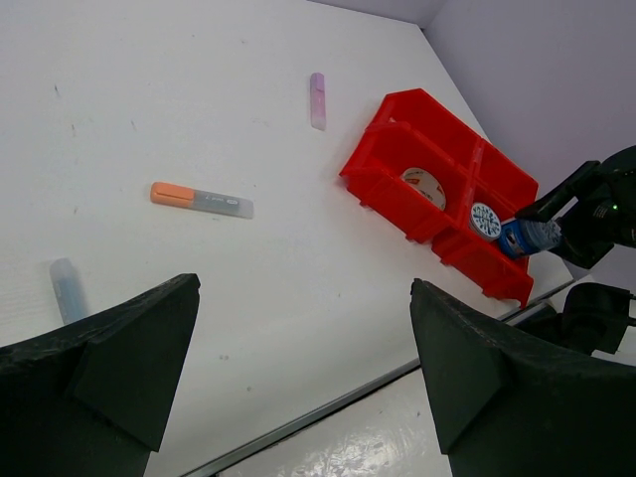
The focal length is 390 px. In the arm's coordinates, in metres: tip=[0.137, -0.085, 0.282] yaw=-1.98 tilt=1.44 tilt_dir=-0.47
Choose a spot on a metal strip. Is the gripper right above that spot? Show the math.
Metal strip: pixel (259, 444)
Spot straight below the gripper: (175, 394)
Offset right in the image ≈ 0.086 m
Offset up in the image ≈ -0.038 m
Image right, in the arm's axes = (cos(yaw), sin(yaw)) = (cos(-1.98), sin(-1.98)) = (-0.398, -0.917)
Image up, in the arm's axes = (-sin(yaw), cos(yaw)) = (0.917, -0.398)
Move = offset right · image right + offset up · image up = 0.086 · (-0.398, -0.917) + (-0.038) · (0.917, -0.398) = (-0.069, -0.064) m
Goal = tip + move = (0.137, -0.085) + (-0.069, -0.064) = (0.068, -0.149) m
Distance to move = √((-0.069)² + (-0.064)²) = 0.094 m
Lined up (within 0.02 m)? 0.094 ≥ 0.02, so no
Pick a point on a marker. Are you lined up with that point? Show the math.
Marker: pixel (166, 194)
Spot straight below the gripper: (175, 394)
Offset right in the image ≈ -0.051 m
Offset up in the image ≈ 0.201 m
Image right, in the arm's axes = (cos(yaw), sin(yaw)) = (cos(-1.98), sin(-1.98)) = (-0.398, -0.917)
Image up, in the arm's axes = (-sin(yaw), cos(yaw)) = (0.917, -0.398)
Move = offset right · image right + offset up · image up = -0.051 · (-0.398, -0.917) + 0.201 · (0.917, -0.398) = (0.205, -0.033) m
Goal = tip + move = (0.137, -0.085) + (0.205, -0.033) = (0.342, -0.118) m
Distance to move = √(0.205² + (-0.033)²) = 0.208 m
Lined up (within 0.02 m)? 0.208 ≥ 0.02, so no
